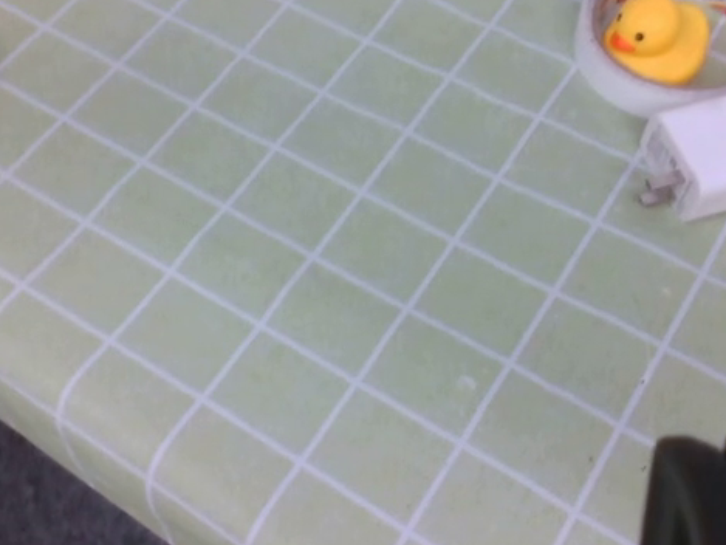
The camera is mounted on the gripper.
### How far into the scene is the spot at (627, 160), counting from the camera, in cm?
43.0 centimeters

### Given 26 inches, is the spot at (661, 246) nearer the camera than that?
Yes

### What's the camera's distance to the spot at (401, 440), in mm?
369 millimeters

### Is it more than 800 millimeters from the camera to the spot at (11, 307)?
No

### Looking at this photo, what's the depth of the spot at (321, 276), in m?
0.403 meters

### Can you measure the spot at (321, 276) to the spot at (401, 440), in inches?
3.1 inches

